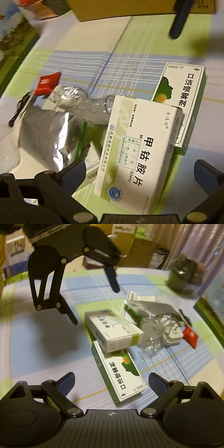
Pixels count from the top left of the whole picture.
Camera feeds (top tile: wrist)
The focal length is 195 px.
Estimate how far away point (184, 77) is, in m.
0.240
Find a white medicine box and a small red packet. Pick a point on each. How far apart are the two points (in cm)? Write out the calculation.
White medicine box: pixel (139, 154), depth ~ 19.3 cm
Small red packet: pixel (46, 83), depth ~ 34.0 cm
Gap in the image plane ~ 20.6 cm
Depth gap = 34.0 - 19.3 = 14.7 cm
Straight-line distance = sqrt(gap in the image plane**2 + depth gap**2) = sqrt(20.6**2 + 14.7**2) = 25.3 cm
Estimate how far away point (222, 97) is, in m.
0.247
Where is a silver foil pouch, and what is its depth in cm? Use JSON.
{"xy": [47, 136], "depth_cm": 23.3}
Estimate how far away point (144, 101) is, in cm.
19.8
